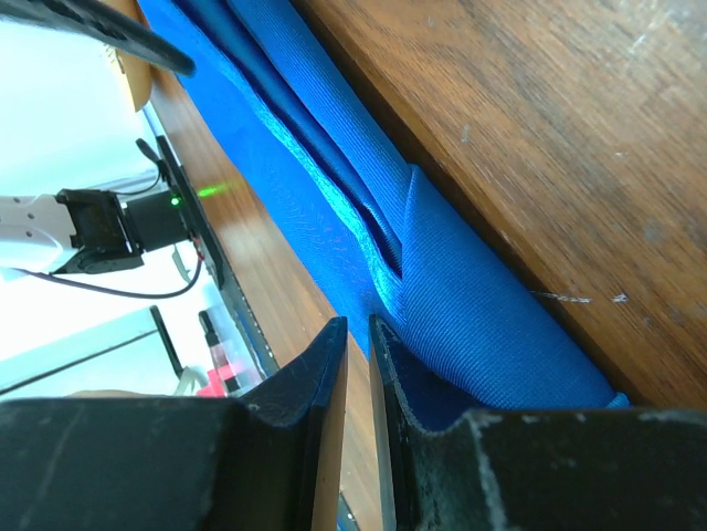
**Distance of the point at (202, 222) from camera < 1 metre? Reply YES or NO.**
YES.

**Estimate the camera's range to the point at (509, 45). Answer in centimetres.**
Estimated at 7.2 centimetres.

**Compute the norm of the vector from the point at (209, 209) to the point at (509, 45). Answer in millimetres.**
Somewhere around 412 millimetres.

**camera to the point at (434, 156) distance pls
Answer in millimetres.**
The depth is 99 millimetres.

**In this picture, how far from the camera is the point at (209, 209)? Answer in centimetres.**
Estimated at 44.1 centimetres.

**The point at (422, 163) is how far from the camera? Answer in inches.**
Maybe 4.1 inches.

